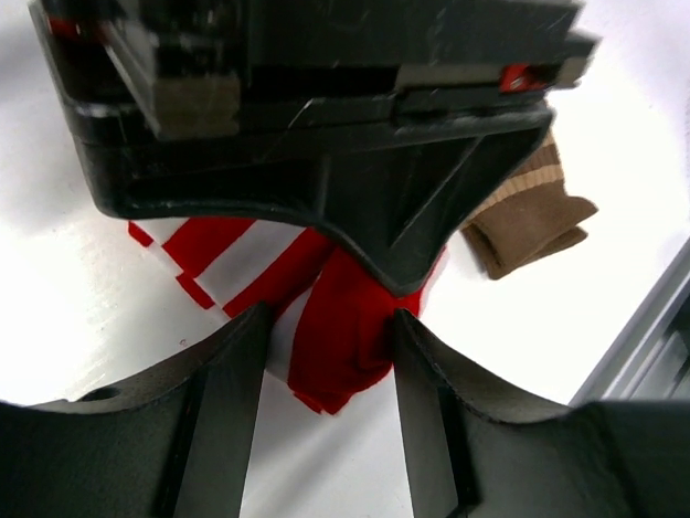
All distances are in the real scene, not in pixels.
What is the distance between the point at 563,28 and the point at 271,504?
17.1 centimetres

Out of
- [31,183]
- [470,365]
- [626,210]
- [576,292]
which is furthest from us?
[626,210]

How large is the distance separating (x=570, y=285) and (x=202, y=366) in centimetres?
21.4

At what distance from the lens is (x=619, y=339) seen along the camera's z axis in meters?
0.255

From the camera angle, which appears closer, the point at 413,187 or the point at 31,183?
the point at 413,187

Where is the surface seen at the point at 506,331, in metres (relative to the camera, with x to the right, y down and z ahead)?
(0.081, 0.037, 0.216)

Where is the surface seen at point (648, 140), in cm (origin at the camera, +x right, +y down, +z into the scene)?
(19.7, -7.7, 27.7)

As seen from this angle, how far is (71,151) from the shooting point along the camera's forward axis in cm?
13.8

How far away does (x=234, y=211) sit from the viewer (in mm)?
74

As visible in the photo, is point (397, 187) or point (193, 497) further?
point (397, 187)

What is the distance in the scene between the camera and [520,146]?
10.9cm

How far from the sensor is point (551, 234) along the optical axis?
0.207 metres

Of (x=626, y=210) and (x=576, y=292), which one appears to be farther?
(x=626, y=210)

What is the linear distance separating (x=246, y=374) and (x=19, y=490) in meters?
0.076

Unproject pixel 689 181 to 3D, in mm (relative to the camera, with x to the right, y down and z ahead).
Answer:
(240, -54, 297)

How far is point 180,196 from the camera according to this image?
2.59 inches

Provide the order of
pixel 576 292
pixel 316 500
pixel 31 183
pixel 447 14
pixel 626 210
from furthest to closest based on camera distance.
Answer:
pixel 626 210 → pixel 576 292 → pixel 316 500 → pixel 31 183 → pixel 447 14

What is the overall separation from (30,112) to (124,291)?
0.205 feet

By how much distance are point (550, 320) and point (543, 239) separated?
5.3 centimetres

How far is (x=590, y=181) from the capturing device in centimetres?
25.0

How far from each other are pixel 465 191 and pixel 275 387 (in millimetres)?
100

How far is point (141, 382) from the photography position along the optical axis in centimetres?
8.2

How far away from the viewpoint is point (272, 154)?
0.221 ft
